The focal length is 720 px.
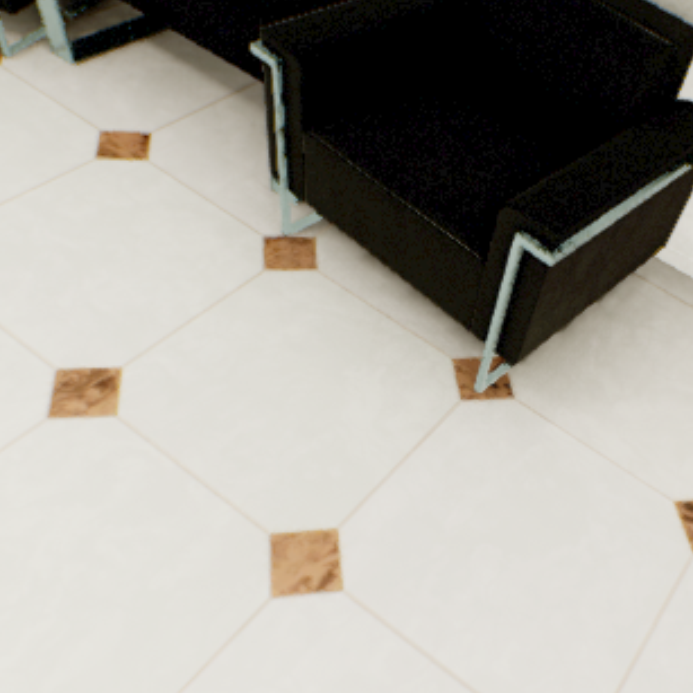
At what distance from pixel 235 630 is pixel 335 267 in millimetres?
1181

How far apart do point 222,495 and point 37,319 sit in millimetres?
772

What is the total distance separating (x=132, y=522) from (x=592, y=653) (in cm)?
112

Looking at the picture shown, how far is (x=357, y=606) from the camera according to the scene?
5.33 ft

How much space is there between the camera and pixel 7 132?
2.73 m

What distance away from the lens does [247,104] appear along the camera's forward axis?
2923mm

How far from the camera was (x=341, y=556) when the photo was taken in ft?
5.60

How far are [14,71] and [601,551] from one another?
2.65m

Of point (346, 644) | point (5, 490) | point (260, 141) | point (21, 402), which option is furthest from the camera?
point (260, 141)

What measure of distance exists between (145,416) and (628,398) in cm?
135

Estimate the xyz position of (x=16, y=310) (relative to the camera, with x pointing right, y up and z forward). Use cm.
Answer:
(-88, 8, 220)

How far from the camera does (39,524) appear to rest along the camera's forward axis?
1762 millimetres

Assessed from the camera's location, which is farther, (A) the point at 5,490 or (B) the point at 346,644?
(A) the point at 5,490

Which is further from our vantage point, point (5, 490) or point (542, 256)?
point (5, 490)

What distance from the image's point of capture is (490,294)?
182 centimetres

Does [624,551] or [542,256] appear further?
[624,551]

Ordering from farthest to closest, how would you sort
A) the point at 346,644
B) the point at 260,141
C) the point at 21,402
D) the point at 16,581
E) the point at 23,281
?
the point at 260,141 > the point at 23,281 > the point at 21,402 > the point at 16,581 > the point at 346,644

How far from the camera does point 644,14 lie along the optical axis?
189 cm

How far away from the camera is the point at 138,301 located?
2.23 metres

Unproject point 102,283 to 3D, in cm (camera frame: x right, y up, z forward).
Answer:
(-68, 17, 228)

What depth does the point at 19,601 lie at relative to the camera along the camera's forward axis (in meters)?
1.64

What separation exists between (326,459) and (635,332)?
1087 millimetres

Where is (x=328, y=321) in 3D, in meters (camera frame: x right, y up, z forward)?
(-0.04, 0.06, 2.21)
